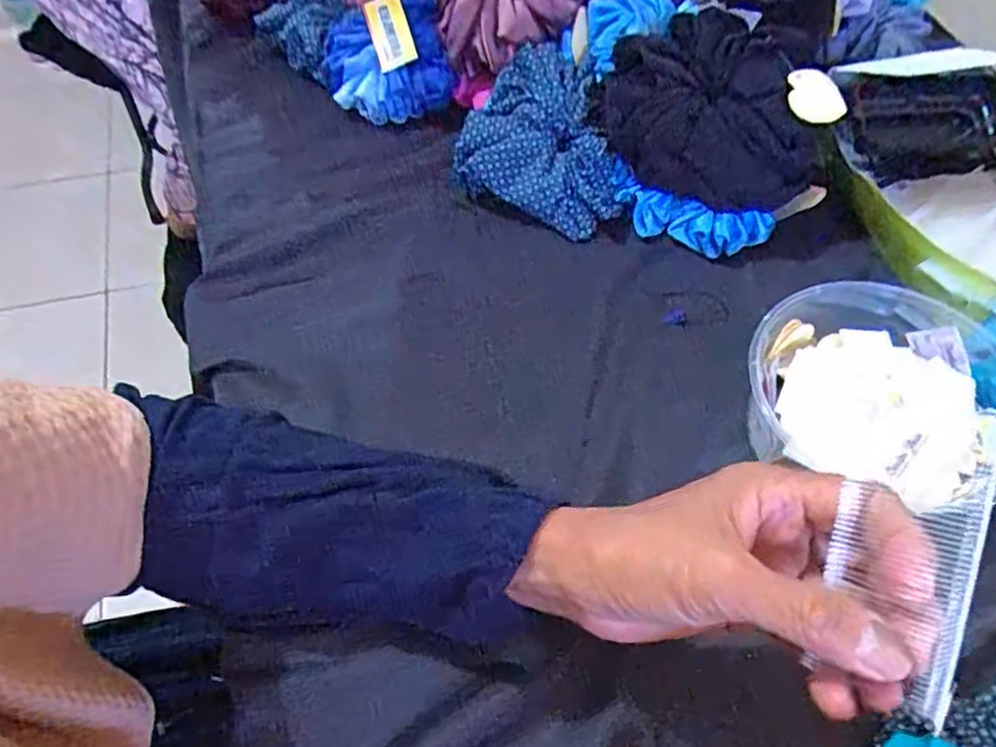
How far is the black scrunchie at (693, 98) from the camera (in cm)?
46.6
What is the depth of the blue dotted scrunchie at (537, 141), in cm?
48.5
